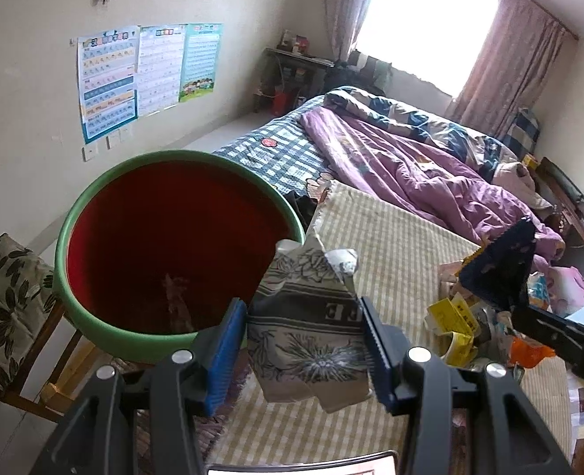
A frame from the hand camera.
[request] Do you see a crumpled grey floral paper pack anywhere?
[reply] Yep
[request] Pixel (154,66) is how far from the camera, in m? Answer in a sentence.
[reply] Along the camera's viewing axis, pixel (154,66) is 1.20 m out.
